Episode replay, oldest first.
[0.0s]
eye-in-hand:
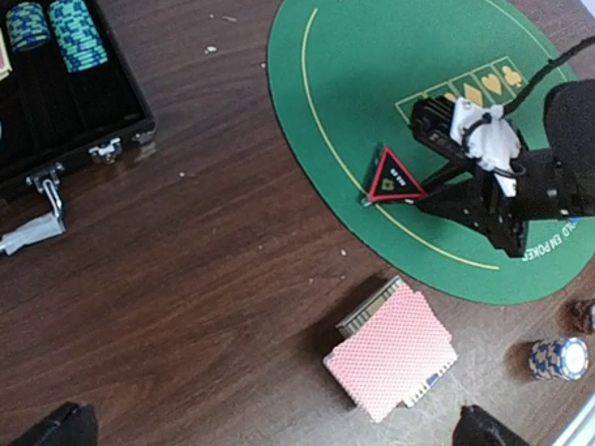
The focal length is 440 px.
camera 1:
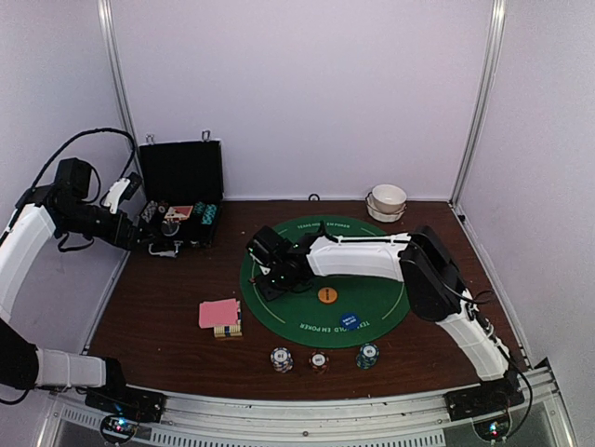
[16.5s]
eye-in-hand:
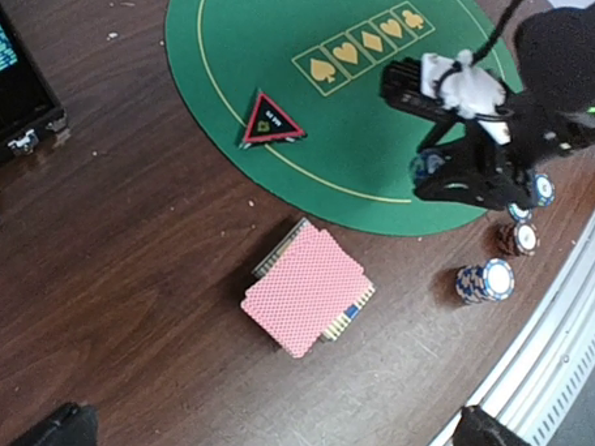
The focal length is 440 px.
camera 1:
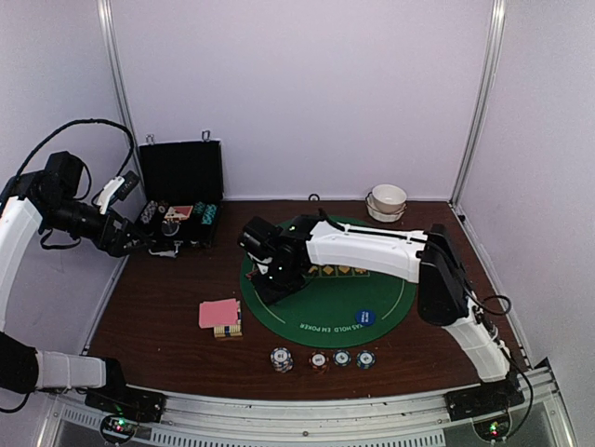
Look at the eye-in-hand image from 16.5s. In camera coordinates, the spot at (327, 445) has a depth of 0.352 m.
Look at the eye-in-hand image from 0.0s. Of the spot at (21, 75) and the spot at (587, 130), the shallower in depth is the spot at (587, 130).
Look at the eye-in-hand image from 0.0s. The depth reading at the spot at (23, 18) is 0.324 m.
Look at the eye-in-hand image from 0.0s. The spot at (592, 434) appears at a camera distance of 0.378 m.
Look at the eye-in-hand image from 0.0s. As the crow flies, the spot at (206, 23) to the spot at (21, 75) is 0.196 m.
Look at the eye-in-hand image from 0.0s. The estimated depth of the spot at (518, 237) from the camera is 0.327 m.
